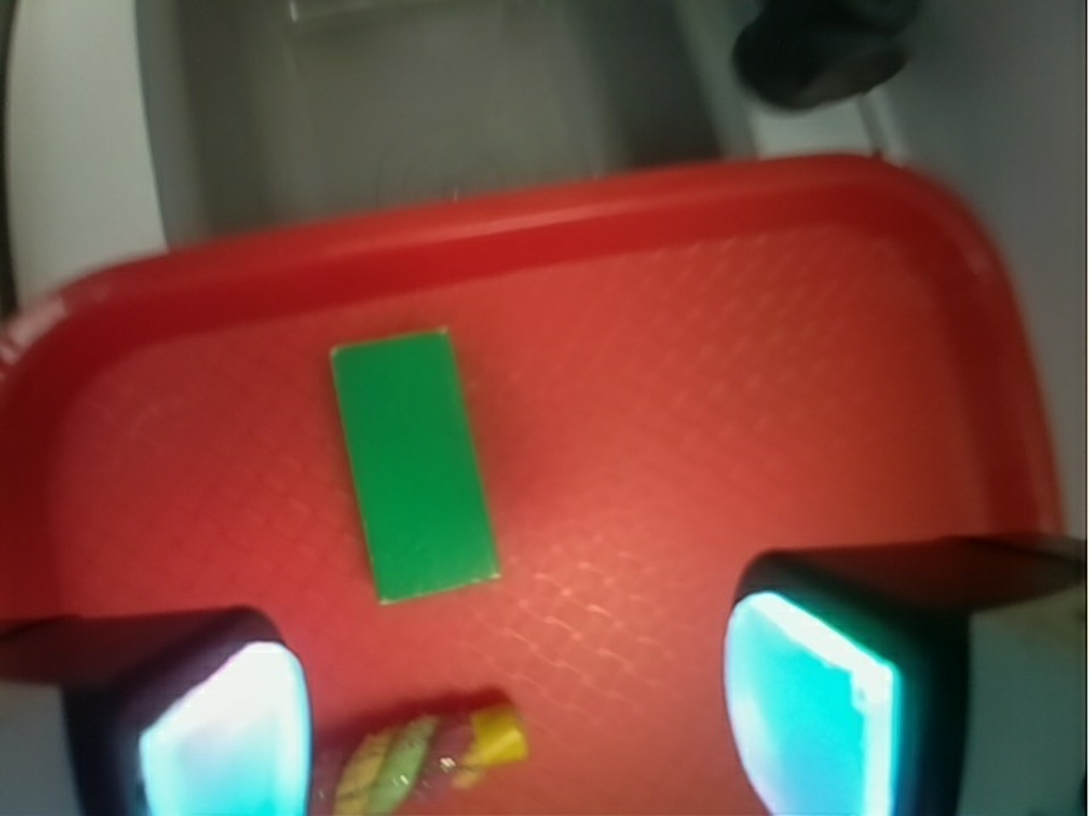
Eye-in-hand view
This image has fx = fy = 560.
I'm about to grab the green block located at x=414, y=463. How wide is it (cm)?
Best guess: 2.9 cm.
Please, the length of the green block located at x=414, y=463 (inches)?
Roughly 2.4 in at its longest.
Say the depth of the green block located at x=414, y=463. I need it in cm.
Around 13.3 cm.
